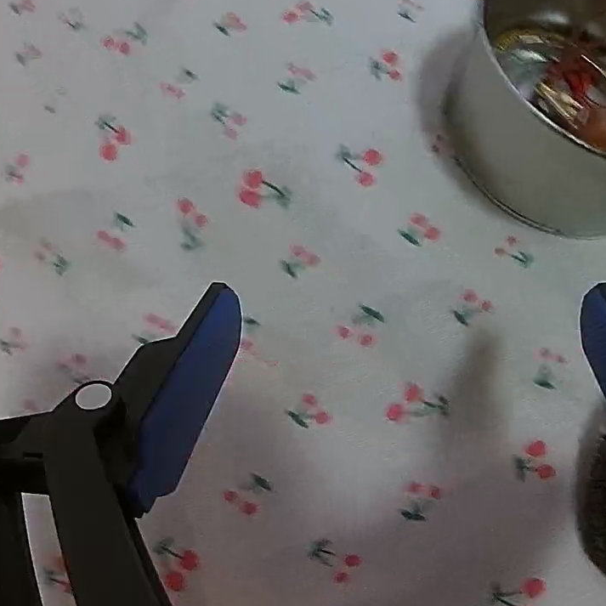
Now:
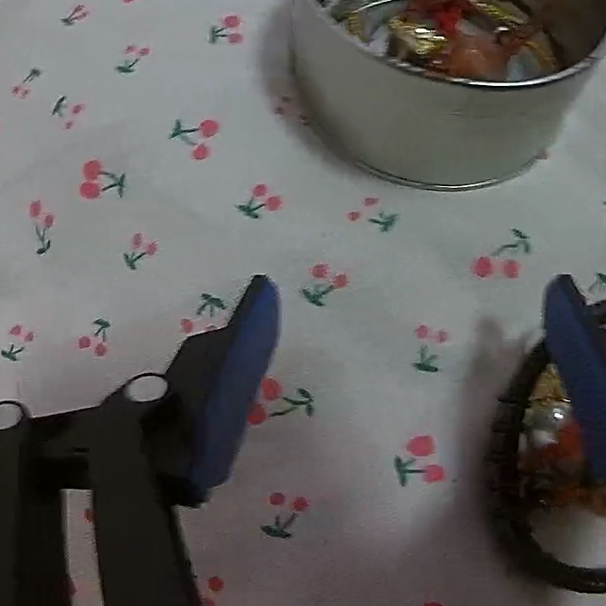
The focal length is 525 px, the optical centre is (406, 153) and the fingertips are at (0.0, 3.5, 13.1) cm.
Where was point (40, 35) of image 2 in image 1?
[194, 38]
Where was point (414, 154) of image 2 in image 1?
[550, 204]
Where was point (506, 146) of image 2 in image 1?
out of view
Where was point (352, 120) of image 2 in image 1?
[505, 168]
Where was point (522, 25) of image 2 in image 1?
out of view
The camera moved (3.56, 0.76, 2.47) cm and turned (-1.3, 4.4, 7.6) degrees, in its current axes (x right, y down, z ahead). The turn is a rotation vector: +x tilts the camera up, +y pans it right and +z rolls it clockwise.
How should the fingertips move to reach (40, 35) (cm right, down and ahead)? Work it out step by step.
Same point in image 1: (194, 38)
Lens distortion: too large to triangulate
Depth ≈ 16.4 cm
Right of the camera ≈ -14.3 cm
Down from the camera ≈ -4.6 cm
Offset = (right, down, depth) − fingertips = (-14.3, -4.6, 16.4) − (0.0, 3.5, 13.1) = (-14.3, -8.1, 3.3) cm
If I closed now, would that point be between the fingertips? no
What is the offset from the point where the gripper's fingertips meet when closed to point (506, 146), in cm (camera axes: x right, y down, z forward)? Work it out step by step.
Same point in image 1: out of view, so can't triangulate
Depth ≈ 14.3 cm
Right of the camera = (x − centre x) × depth / focal length = (506 − 406) × 14.3 / 525 = 2.7 cm
Down from the camera = (y − centre y) × depth / focal length = (146 − 153) × 14.3 / 525 = -0.2 cm
Offset = (right, down, depth) − fingertips = (2.7, -0.2, 14.3) − (0.0, 3.5, 13.1) = (2.7, -3.7, 1.2) cm
If I closed now, would that point be between the fingertips? no
